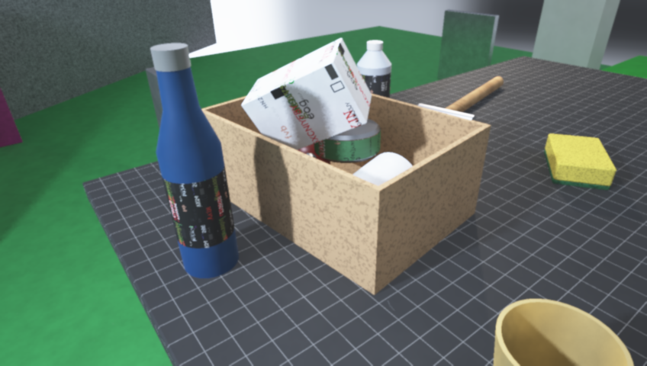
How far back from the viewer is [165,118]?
370 mm

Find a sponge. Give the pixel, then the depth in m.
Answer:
(578,162), 0.579 m

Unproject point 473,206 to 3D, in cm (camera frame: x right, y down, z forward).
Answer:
(18.7, 2.9, 52.3)

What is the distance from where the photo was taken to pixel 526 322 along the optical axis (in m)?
0.288

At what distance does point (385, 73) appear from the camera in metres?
0.807

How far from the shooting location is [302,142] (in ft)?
1.625

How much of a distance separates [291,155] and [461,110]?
506 millimetres

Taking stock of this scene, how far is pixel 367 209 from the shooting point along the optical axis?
1.232ft

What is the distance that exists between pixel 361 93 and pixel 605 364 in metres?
0.333

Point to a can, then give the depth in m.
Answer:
(351, 144), 0.495 m

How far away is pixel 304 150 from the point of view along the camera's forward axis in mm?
546

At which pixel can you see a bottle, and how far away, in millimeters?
[193,169], 380 millimeters

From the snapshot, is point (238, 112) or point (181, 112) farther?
point (238, 112)

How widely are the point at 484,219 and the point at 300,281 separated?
24.7 centimetres

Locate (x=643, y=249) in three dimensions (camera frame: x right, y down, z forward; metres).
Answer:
(0.355, 0.074, 0.465)

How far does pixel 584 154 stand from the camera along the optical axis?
1.966 ft

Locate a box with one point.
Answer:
(310,98)

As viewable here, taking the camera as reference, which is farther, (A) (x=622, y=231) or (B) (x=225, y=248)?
(A) (x=622, y=231)

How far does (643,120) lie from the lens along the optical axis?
79.1cm

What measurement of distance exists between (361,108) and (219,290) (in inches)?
9.61

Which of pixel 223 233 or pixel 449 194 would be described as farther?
pixel 449 194
